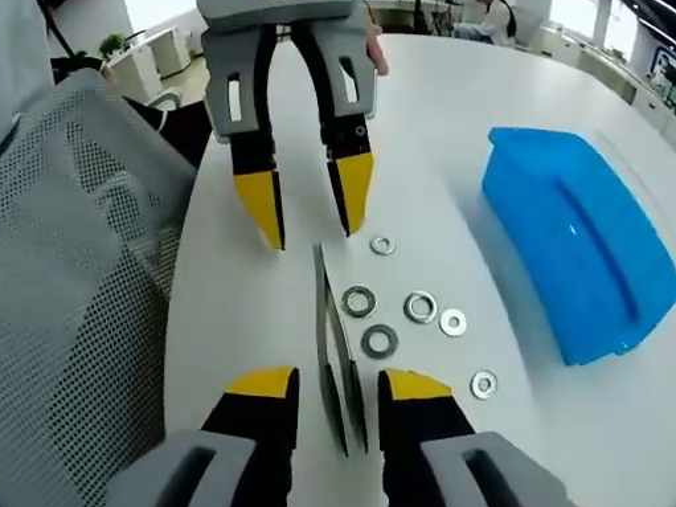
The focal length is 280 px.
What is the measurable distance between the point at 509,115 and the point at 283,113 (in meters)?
0.280

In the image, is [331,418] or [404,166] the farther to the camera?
[404,166]

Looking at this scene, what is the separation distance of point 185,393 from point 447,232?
191 mm

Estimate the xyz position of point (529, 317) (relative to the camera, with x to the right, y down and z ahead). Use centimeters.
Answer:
(11.7, 4.0, 13.9)

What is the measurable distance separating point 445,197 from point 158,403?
0.257m

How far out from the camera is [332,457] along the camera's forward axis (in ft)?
0.355

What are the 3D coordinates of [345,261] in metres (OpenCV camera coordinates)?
(0.005, 0.005, 0.170)

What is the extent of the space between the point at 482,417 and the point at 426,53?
22.10 inches

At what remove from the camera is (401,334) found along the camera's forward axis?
143 millimetres

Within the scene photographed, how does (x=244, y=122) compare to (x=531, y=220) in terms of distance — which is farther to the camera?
(x=531, y=220)

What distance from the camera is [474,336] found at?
0.137 meters

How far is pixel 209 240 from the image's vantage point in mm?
185

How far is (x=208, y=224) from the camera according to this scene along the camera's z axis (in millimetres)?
193

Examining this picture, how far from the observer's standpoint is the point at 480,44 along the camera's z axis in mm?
514

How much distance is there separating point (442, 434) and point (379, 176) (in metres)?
0.186

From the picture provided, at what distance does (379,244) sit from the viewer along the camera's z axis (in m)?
0.176

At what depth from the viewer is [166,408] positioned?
119 mm

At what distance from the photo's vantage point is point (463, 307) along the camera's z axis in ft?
0.485

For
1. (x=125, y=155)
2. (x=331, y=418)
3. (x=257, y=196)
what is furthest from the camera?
(x=125, y=155)

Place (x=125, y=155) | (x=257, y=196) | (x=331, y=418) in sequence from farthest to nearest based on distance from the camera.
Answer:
(x=125, y=155)
(x=257, y=196)
(x=331, y=418)

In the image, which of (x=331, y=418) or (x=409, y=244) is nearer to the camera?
(x=331, y=418)

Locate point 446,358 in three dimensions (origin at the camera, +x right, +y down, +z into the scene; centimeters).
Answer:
(5.7, 5.5, 13.3)

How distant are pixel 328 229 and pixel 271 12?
13.6cm
